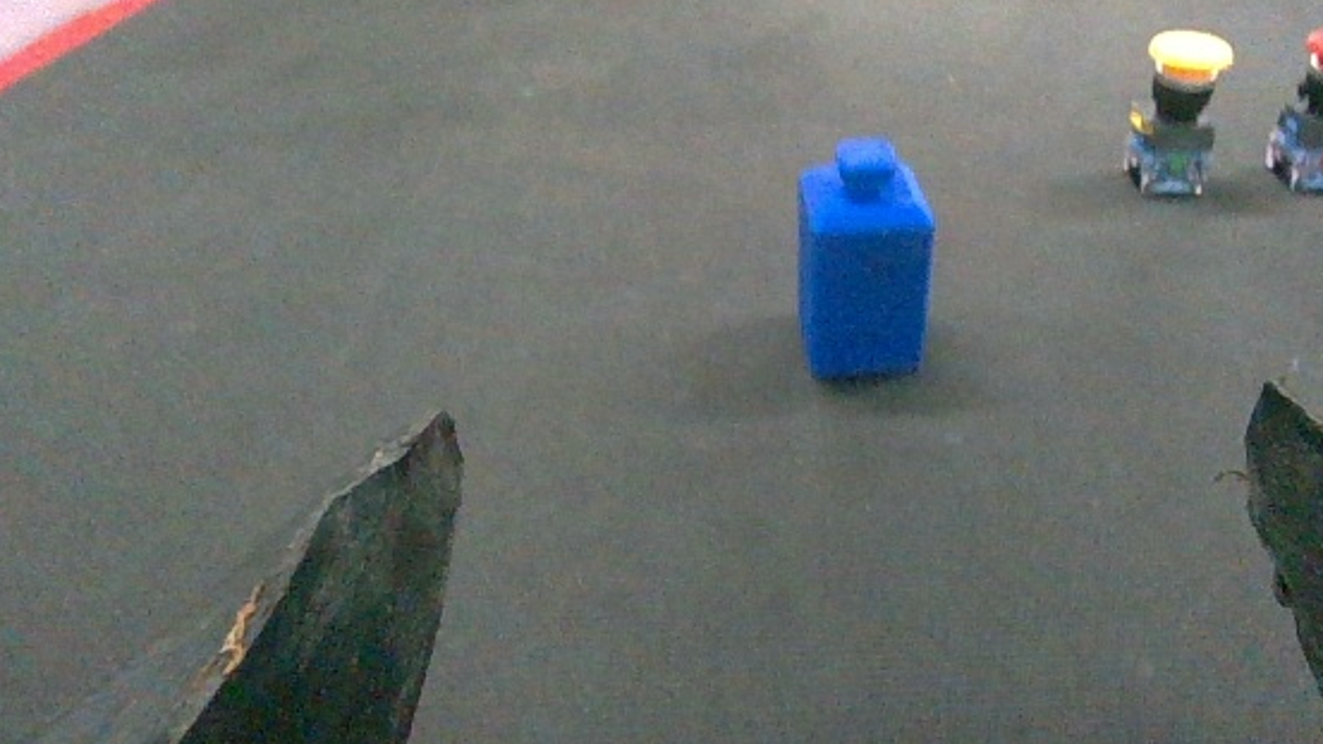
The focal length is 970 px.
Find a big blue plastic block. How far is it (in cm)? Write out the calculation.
Position in the image: (867, 218)
Opposite edges: (867, 139), (867, 374)
Size in pixels = 374 - 139 = 235 px
Actual size ~ 9.4 cm
Depth = focal length * actual size / size in pixels = 970 * 9.4 / 235 = 38.8 cm
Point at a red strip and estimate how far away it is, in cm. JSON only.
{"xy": [80, 29], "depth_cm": 79.8}
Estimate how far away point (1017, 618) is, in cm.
29.8
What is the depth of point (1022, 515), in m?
0.33
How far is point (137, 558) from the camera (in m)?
0.32
